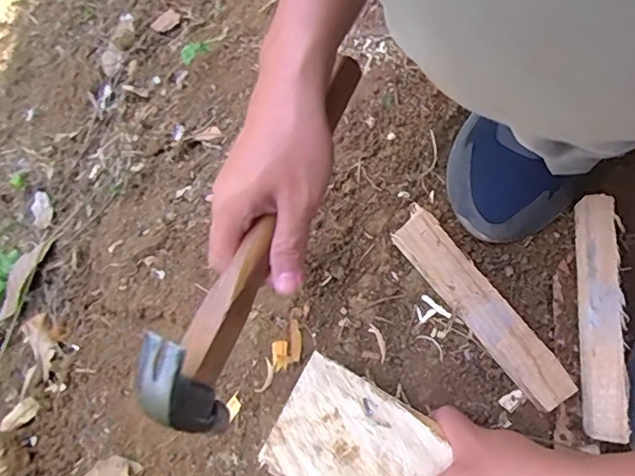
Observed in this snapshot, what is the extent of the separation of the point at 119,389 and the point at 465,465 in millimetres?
435

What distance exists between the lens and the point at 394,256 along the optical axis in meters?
0.472

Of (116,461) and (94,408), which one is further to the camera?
(94,408)

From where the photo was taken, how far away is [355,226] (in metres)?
0.497

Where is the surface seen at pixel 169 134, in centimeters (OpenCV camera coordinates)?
(-20.0, -14.0, 72.4)

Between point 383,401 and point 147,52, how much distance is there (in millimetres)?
739

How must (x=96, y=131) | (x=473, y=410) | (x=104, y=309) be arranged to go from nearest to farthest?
(x=473, y=410)
(x=104, y=309)
(x=96, y=131)

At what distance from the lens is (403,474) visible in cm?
37.8

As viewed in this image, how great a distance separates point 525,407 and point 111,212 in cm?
58.1

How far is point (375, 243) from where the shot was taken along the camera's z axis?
48.4 cm

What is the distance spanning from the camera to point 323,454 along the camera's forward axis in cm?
38.9

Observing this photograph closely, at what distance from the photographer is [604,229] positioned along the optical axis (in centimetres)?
40.8

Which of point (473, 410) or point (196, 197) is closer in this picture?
point (473, 410)

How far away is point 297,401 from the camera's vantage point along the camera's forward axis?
401 mm

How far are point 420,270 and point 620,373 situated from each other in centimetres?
17.2

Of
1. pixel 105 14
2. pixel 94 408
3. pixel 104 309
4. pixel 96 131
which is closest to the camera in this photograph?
pixel 94 408

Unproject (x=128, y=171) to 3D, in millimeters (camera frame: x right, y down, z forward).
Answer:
(-254, -89, 722)

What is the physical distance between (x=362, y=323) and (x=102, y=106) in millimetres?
709

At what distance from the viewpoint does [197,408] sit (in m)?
0.311

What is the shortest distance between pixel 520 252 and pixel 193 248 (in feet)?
1.136

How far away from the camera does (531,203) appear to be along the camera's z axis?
0.424m

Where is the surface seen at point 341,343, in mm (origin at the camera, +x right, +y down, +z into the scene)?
(21, 93, 456)

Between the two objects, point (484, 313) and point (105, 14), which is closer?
point (484, 313)
